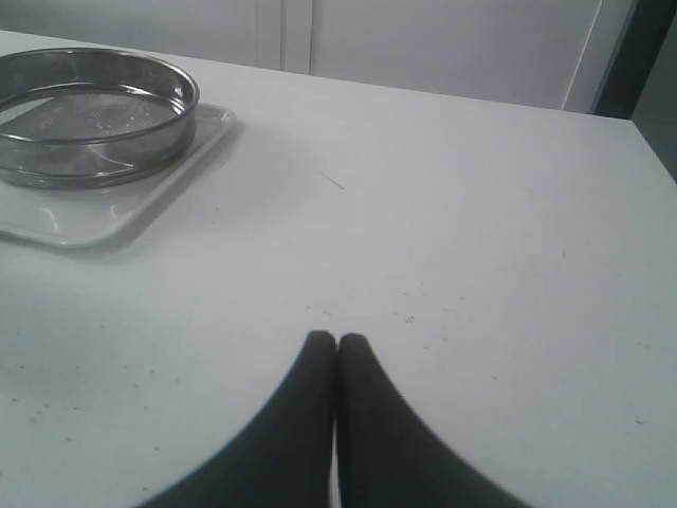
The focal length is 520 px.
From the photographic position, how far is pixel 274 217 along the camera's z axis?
0.436 m

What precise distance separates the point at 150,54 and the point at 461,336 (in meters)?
0.598

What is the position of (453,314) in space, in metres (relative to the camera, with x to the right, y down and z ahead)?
(0.080, 0.056, 0.358)

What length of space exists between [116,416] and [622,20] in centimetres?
107.6

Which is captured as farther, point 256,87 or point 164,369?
point 256,87

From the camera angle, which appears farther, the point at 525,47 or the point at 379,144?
the point at 525,47

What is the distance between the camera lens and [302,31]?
107.9 cm

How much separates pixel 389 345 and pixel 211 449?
0.123 meters

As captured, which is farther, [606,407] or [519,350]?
[519,350]

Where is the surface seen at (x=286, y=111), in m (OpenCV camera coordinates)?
(-0.059, -0.142, 0.613)

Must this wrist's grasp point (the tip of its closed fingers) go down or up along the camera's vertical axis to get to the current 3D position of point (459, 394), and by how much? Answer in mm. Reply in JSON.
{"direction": "down", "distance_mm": 62}

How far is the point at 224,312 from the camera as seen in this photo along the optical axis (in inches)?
13.49

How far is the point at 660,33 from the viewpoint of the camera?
3.126 feet

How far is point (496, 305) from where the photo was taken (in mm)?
370

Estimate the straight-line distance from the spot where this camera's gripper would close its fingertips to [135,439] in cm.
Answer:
19.2

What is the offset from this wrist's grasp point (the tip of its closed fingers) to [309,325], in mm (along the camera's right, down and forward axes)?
(-17, 29, 219)

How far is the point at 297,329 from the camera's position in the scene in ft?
1.101

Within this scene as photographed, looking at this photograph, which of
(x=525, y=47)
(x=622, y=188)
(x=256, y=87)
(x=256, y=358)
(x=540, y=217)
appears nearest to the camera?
(x=256, y=358)

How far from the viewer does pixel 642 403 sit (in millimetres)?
311

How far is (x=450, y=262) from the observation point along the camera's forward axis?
1.328ft

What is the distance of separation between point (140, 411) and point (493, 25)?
97.7 cm

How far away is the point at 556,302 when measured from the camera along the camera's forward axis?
0.378 m

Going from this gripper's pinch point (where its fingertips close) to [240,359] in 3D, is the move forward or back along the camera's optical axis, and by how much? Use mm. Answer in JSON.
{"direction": "forward", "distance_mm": 192}

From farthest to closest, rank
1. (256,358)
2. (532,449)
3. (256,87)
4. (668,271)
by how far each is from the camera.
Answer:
(256,87), (668,271), (256,358), (532,449)

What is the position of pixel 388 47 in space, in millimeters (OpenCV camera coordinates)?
(106, -379, 1070)

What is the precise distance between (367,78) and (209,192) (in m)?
0.740

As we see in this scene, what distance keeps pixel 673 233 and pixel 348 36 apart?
77.5 centimetres
